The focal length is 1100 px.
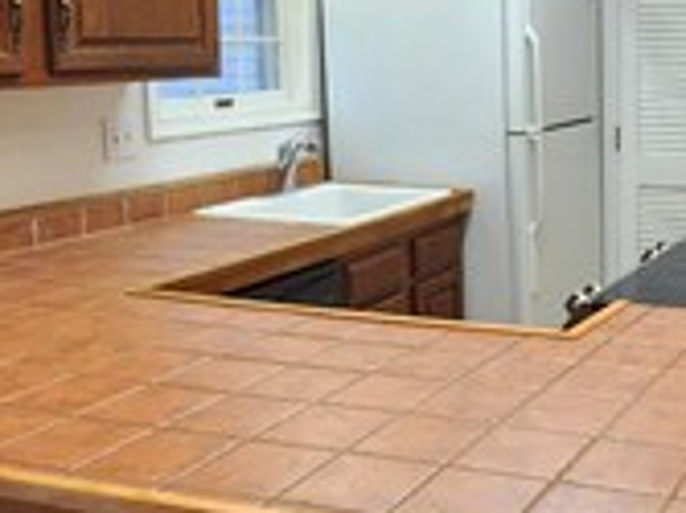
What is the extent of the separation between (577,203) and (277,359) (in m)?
2.41

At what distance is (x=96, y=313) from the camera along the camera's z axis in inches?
84.9

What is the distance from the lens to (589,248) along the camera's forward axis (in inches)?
161

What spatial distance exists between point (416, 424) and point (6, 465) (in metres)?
0.47

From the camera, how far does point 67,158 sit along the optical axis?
9.81 ft

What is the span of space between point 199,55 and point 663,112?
6.26 feet

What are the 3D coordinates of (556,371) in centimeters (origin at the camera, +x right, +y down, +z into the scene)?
(31, 17, 159)

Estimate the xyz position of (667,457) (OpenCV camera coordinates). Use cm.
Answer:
(38, 24, 125)

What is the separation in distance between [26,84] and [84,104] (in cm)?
53

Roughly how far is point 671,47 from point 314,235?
1812mm

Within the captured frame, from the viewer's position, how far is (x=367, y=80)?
3.76m

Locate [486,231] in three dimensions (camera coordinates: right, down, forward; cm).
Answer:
(49, -8, 363)

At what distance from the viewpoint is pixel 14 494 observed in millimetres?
1403

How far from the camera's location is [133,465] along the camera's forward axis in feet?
4.60

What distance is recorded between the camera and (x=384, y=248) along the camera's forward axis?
3199 mm

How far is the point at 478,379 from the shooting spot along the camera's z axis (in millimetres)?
1584

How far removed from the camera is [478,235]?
12.0 feet
